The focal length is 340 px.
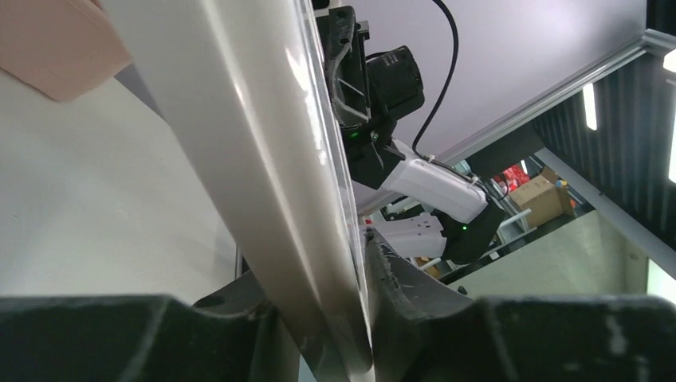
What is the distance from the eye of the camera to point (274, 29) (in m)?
0.048

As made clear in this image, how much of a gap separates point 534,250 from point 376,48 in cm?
363.9

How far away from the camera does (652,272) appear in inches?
133.76

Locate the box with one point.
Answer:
(48, 40)

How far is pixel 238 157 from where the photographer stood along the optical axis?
0.054m

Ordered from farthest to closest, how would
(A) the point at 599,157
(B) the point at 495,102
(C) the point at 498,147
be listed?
1. (A) the point at 599,157
2. (C) the point at 498,147
3. (B) the point at 495,102

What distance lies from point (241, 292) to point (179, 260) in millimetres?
444

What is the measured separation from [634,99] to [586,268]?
1.979m

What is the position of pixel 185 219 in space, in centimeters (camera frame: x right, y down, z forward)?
(-23.8, 4.2, 52.7)

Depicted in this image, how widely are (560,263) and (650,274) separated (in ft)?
2.666

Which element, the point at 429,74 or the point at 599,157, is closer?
the point at 429,74

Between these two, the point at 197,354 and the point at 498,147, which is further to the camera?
the point at 498,147

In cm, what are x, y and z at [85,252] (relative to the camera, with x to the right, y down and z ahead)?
(-26.7, 6.4, 35.7)

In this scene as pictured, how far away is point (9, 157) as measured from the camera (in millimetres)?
342

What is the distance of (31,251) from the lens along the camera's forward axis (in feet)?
1.029

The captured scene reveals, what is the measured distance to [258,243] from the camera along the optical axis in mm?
64

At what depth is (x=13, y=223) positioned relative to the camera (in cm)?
31.3

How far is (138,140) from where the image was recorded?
52.7 cm
